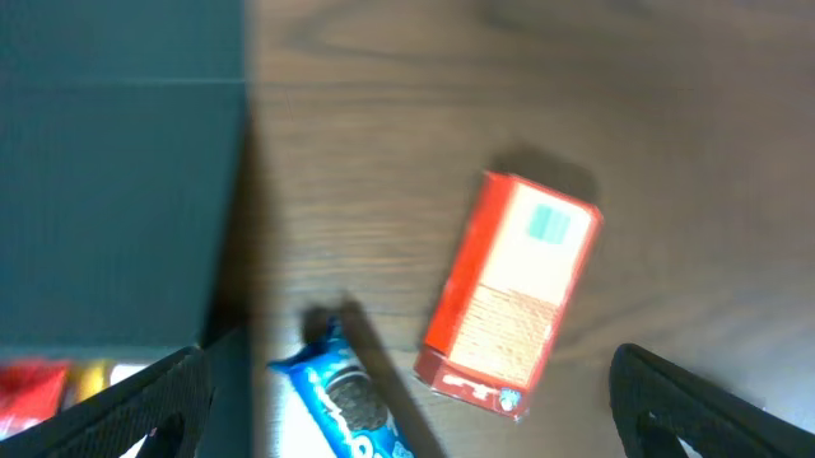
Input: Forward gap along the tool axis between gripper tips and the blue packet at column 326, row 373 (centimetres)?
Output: Something like 12 centimetres.
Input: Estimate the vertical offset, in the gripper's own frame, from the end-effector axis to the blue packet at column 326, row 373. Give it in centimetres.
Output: Move the gripper 12 centimetres down.
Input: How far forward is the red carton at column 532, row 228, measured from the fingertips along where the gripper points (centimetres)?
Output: Roughly 16 centimetres.
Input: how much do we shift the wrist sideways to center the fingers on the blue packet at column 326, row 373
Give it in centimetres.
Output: Estimate: 5 centimetres to the left.
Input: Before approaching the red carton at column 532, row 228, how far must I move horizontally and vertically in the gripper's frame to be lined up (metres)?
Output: Shift 0.08 metres to the right and 0.03 metres down.
